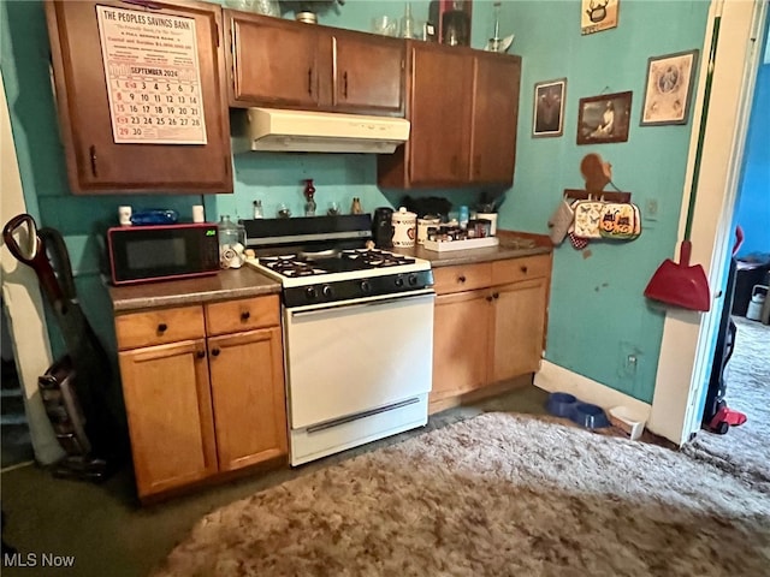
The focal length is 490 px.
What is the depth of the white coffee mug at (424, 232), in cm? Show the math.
Edge pixels: (422, 218), (422, 244)
Physical size ≈ 15.9 cm
Size in the image = 244 - 218 = 26 px
Depth = focal length × physical size / size in the image = 490 × 15.9 / 26 = 299.7 cm
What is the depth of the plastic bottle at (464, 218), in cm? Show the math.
Edge pixels: (464, 205), (463, 229)
Physical size ≈ 15.5 cm
Size in the image = √((464 - 463)² + (229 - 205)²) = 24 px
Depth = focal length × physical size / size in the image = 490 × 15.5 / 24 = 316.5 cm
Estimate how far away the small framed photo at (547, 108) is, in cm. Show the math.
Edge pixels: (550, 80), (548, 137)
Physical size ≈ 34.5 cm
Size in the image = √((550 - 548)² + (137 - 80)²) = 57 px
Depth = focal length × physical size / size in the image = 490 × 34.5 / 57 = 296.6 cm
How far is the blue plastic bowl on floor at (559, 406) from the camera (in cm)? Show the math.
Edge pixels: (545, 403), (577, 403)
Physical size ≈ 18.9 cm
Size in the image = 577 - 545 = 32 px
Depth = focal length × physical size / size in the image = 490 × 18.9 / 32 = 289.4 cm
